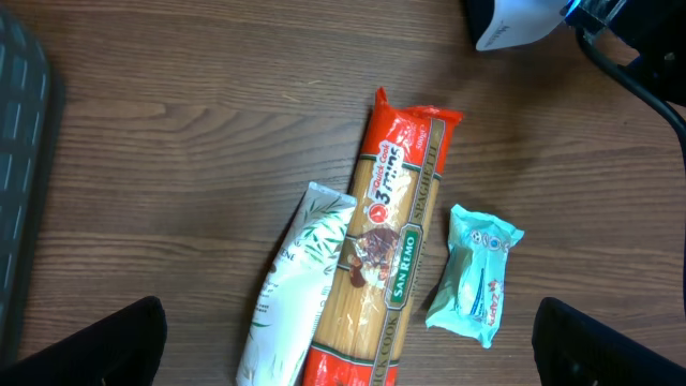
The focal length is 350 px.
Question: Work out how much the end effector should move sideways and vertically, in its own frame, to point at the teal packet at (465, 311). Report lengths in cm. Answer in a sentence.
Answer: In gripper coordinates, pointing the fingers straight at the teal packet at (465, 311) calls for a shift of 10.9 cm right and 15.8 cm down.

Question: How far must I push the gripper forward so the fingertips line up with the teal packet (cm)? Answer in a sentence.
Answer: In the pointing direction, the distance still to close between the jaws and the teal packet is 16.1 cm.

